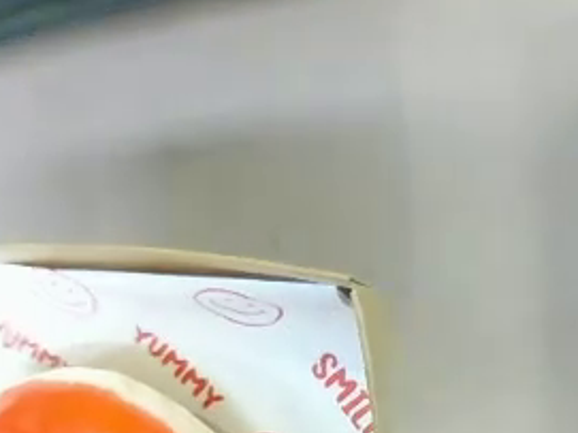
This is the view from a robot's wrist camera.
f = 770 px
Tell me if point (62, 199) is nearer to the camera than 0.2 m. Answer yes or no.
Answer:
no
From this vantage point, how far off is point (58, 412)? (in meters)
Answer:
0.151
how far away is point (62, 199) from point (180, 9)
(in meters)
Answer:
0.095
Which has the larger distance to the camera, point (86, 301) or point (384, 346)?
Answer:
point (384, 346)
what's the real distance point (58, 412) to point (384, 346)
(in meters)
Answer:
0.191
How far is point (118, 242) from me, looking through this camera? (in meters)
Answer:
0.328
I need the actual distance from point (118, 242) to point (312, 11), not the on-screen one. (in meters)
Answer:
0.126
